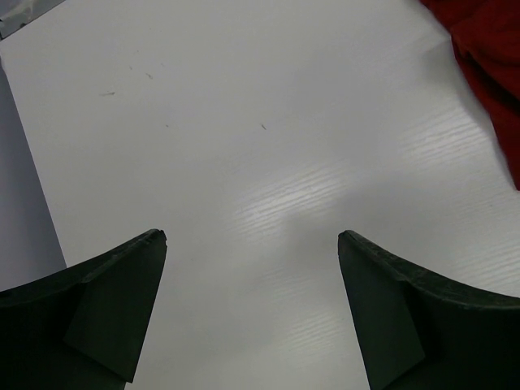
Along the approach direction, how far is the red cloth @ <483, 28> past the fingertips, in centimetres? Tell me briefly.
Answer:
Close to 18.5 cm.
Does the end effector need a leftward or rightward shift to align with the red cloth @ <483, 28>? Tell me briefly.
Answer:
My answer: right.
